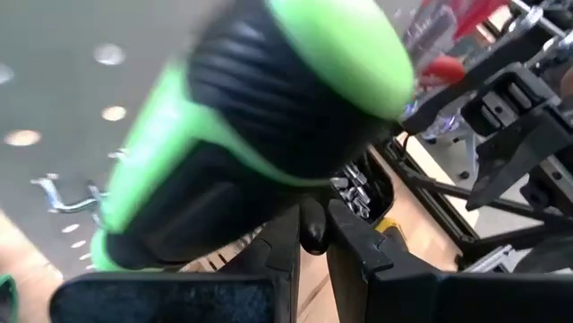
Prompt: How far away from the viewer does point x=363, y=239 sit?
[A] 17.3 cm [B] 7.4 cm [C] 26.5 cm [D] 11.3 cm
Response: [B] 7.4 cm

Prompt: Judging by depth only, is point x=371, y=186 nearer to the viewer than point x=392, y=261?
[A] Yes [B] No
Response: [B] No

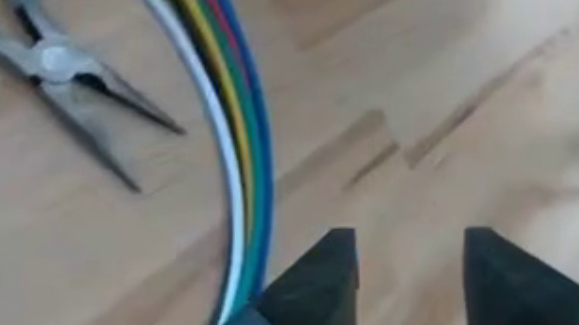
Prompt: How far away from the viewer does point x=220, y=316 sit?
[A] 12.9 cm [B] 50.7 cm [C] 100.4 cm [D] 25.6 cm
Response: [D] 25.6 cm

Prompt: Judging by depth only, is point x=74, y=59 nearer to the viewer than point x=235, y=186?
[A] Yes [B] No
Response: [A] Yes

